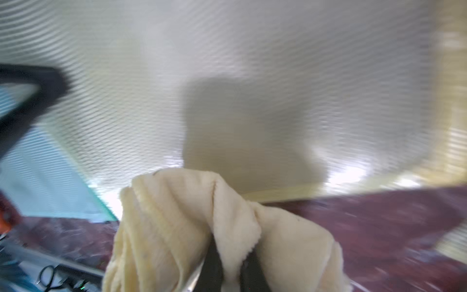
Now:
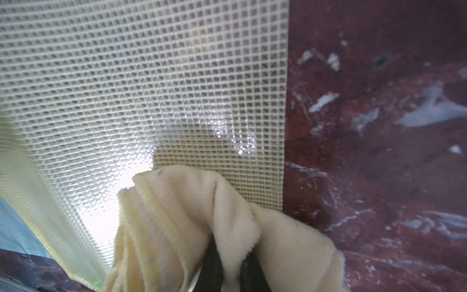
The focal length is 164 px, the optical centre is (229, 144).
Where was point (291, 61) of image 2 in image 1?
moved
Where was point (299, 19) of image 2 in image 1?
out of view
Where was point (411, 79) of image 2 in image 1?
out of view
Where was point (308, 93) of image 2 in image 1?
moved
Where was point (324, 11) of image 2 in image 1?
out of view
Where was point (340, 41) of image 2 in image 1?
out of view
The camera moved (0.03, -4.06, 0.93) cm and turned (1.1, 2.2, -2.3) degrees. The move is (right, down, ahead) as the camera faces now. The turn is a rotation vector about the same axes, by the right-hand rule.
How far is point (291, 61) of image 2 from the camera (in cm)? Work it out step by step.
Same point in image 1: it moved, so can't triangulate
Depth by eye ≈ 6.6 cm
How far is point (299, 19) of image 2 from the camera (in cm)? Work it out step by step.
Same point in image 1: out of view, so can't triangulate
Depth by eye ≈ 6.0 cm
